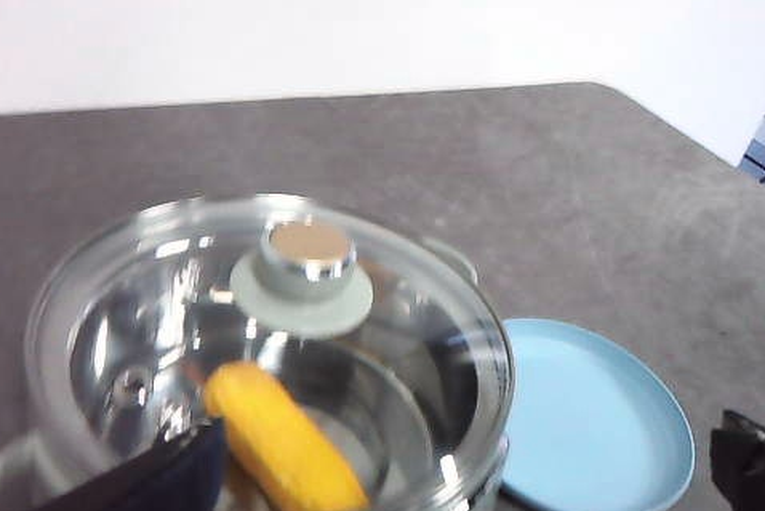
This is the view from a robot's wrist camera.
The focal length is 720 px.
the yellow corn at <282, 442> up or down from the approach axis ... Down
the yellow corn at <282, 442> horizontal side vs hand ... Left
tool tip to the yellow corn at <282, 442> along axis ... 9in
